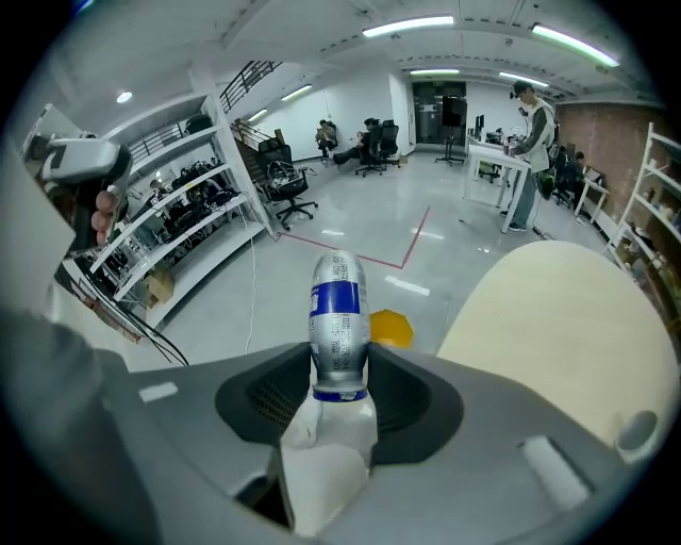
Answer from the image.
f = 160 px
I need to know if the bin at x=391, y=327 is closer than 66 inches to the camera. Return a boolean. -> true
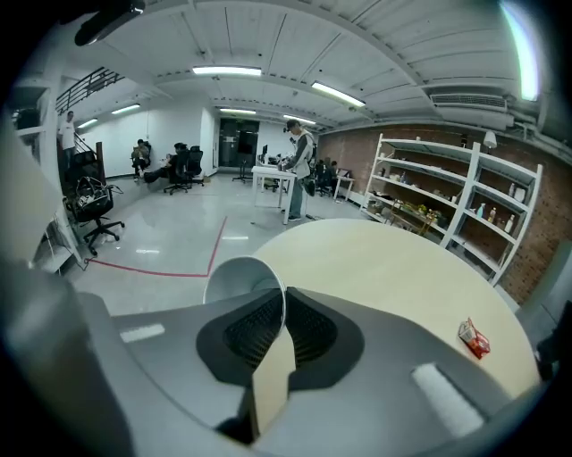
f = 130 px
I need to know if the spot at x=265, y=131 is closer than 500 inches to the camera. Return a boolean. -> true
